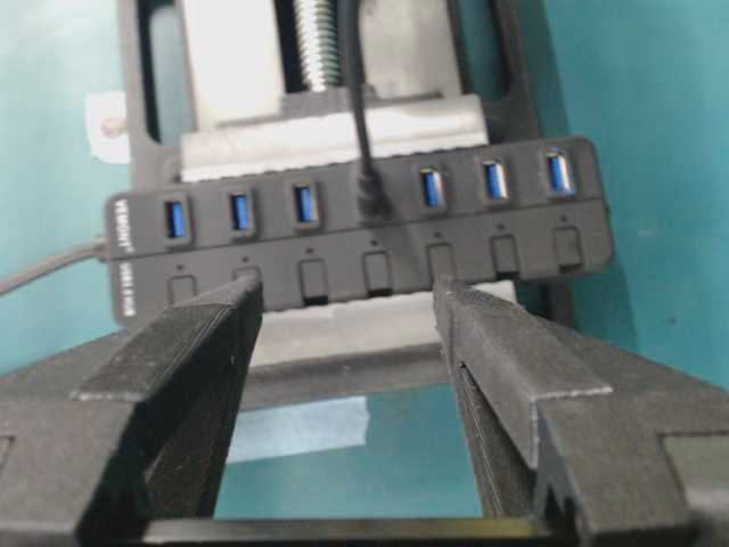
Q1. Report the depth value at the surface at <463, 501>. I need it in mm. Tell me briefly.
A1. The depth is 279mm.

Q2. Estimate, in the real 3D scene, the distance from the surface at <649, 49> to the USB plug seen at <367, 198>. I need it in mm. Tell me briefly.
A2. Around 161mm, point to point.

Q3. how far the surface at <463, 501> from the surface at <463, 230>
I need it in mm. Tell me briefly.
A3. I'd say 107mm.

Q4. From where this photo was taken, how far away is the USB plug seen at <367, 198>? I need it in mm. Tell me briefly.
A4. I'd say 224mm.

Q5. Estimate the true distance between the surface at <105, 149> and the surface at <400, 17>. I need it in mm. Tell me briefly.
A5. Close to 129mm.

